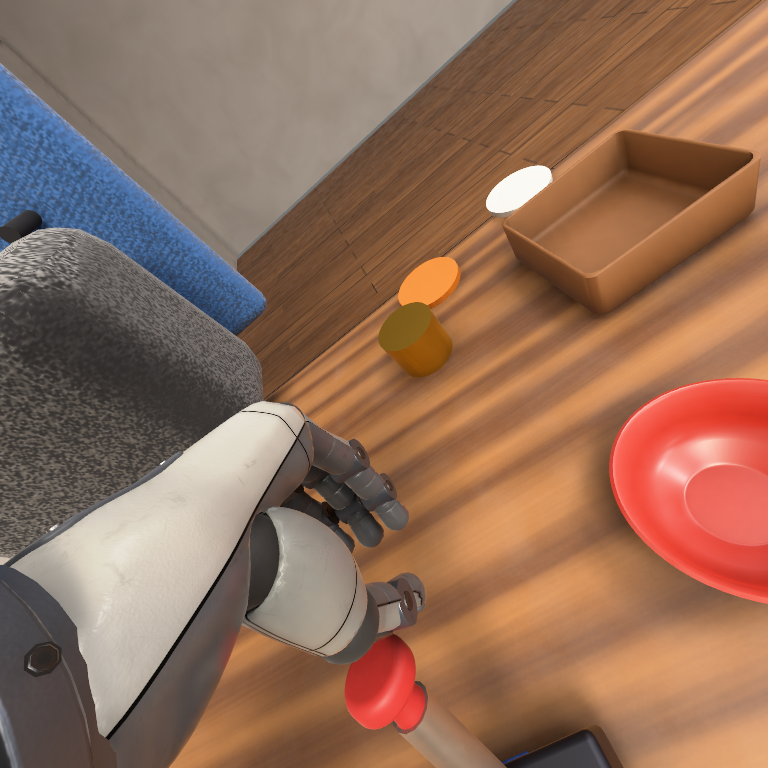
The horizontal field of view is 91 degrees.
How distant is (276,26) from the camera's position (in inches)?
118.41

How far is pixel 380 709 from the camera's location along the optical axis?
0.425ft

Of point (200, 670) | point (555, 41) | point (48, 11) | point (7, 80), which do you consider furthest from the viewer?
point (48, 11)

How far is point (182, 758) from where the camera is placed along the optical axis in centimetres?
32.7

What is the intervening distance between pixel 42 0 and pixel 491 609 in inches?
173.96

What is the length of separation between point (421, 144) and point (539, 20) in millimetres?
1242

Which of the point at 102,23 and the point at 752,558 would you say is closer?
the point at 752,558

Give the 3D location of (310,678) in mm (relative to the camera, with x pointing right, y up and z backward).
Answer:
(-59, -236, -300)

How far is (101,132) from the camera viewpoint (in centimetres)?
310.9

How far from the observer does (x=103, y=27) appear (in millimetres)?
2756

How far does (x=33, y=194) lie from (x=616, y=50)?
268.7 centimetres

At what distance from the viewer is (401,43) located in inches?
129.69

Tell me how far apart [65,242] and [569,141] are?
209.7 centimetres

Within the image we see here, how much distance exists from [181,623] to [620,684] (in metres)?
0.244

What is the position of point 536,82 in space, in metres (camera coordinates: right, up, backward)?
(0.925, 1.828, -2.263)

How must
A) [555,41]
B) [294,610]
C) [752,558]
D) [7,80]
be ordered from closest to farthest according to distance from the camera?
[294,610]
[752,558]
[7,80]
[555,41]

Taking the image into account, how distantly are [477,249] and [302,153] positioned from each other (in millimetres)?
3856

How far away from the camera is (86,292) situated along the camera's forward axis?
13.67 inches

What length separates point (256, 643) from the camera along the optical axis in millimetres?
346

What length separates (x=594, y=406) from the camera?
0.286m

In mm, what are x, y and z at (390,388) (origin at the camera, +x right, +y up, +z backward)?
(7, -5, -425)

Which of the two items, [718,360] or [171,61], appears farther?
[171,61]

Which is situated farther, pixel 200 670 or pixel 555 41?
pixel 555 41
